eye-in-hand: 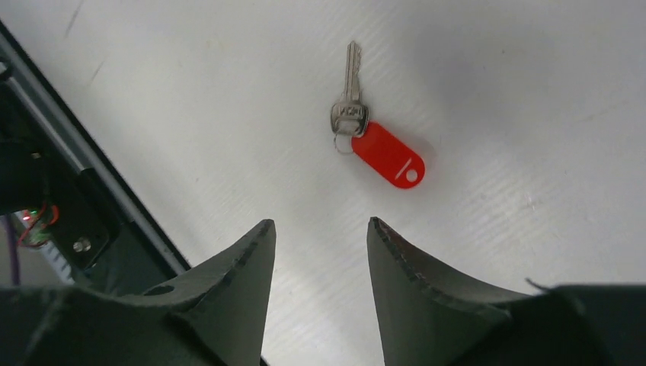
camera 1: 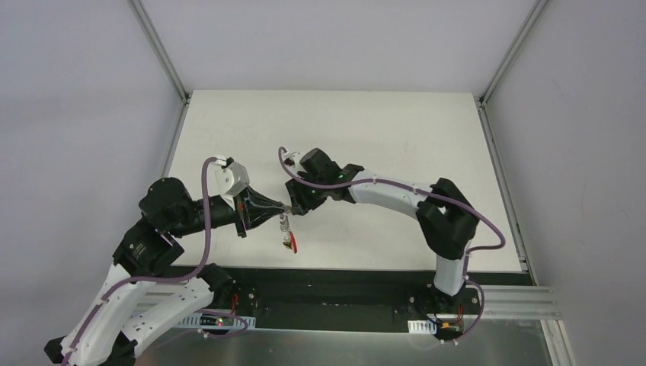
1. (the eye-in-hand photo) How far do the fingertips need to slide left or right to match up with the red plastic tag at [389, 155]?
0.039 meters to the right
